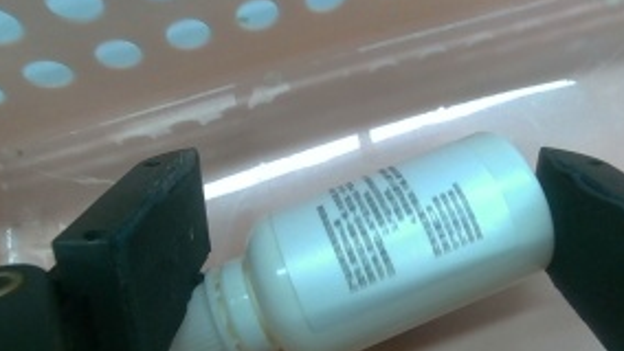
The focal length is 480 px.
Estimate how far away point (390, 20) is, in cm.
11.2
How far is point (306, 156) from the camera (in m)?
0.11
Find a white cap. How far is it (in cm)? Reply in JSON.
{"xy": [220, 338], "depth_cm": 8.3}
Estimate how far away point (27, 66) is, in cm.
9.3
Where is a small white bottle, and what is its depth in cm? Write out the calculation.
Pixel: (425, 235)
Edge pixels: (318, 196), (379, 338)
Span in pixels = √((379 − 318)² + (338 − 196)²) = 155 px
Actual span ≈ 2.7 cm
Depth = focal length × actual span / span in pixels = 480 × 2.7 / 155 = 8.4 cm
